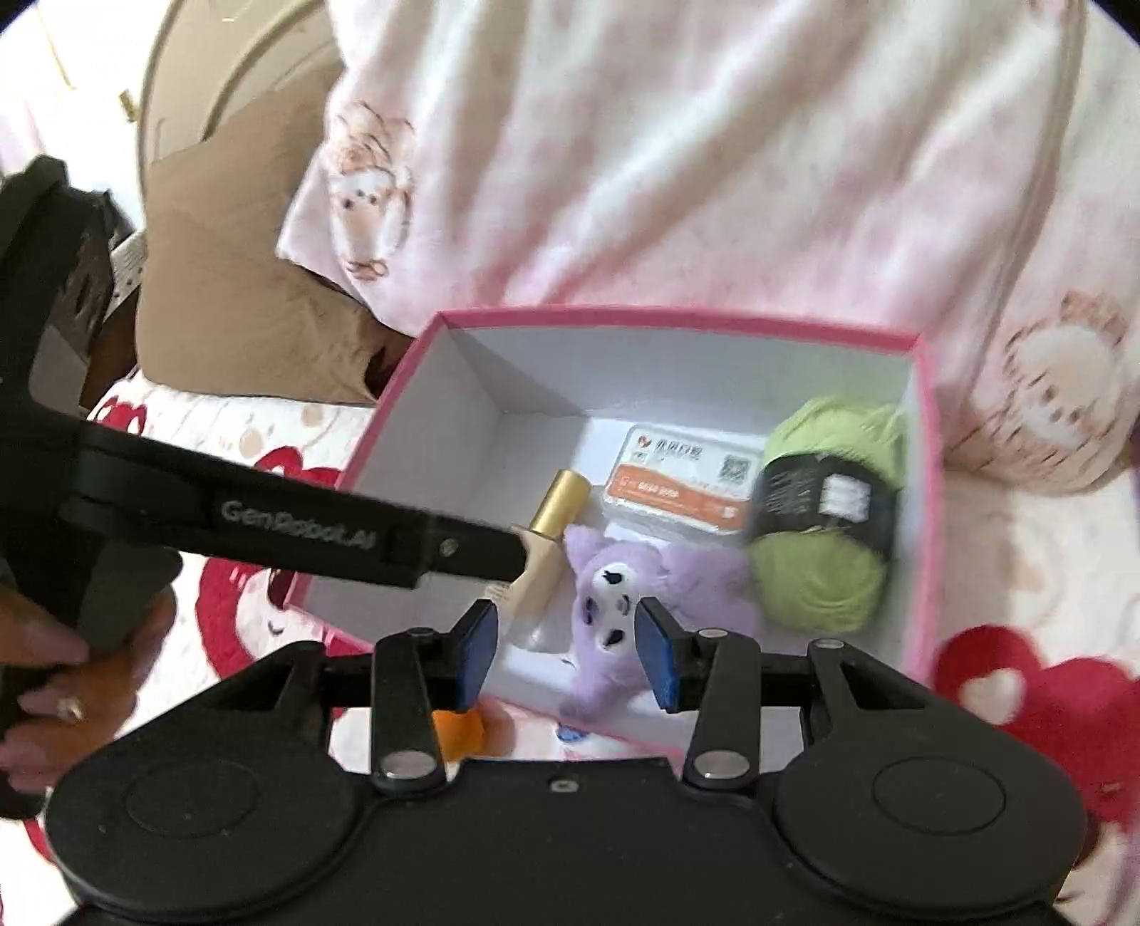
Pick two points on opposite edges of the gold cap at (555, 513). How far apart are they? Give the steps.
Actual size ≈ 4.4 cm
Edge pixels: (543, 535), (579, 474)
Apparent size = sqrt((579 - 543)^2 + (535 - 474)^2) = 71 px
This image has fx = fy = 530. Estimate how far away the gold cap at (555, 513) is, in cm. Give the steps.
Distance from the camera = focal length * actual size / apparent size = 530 * 4.4 / 71 = 32.8 cm
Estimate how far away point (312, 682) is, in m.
0.077
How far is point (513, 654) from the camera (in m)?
0.308
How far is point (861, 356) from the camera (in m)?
0.233
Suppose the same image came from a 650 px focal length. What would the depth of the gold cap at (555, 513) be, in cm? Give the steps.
Distance from the camera = focal length * actual size / apparent size = 650 * 4.4 / 71 = 40.3 cm
